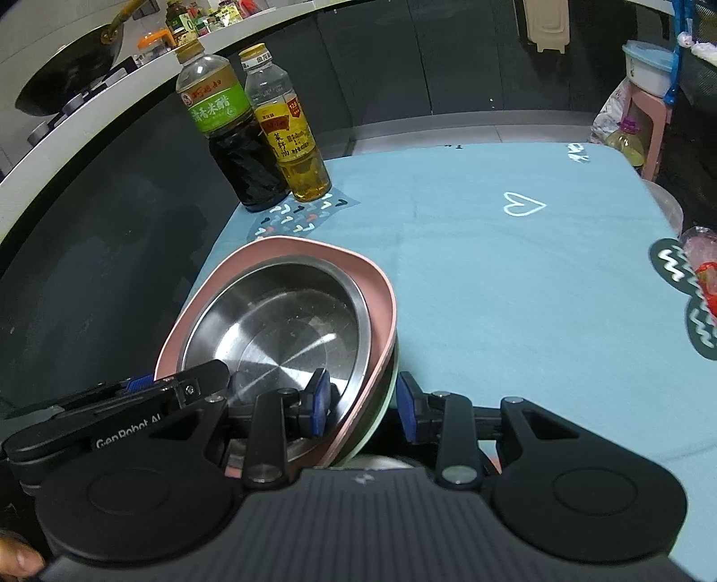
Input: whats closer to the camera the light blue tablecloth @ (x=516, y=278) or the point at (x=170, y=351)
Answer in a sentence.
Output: The point at (x=170, y=351) is nearer the lens.
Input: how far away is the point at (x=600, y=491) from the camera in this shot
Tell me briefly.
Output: Somewhere near 42 mm.
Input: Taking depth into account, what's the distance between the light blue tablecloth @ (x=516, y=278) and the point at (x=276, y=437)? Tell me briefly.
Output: Looks like 267 mm.
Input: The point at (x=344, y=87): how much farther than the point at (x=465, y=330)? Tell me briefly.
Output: Roughly 1058 mm.
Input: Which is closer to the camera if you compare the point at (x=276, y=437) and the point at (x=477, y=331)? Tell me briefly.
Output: Should be the point at (x=276, y=437).
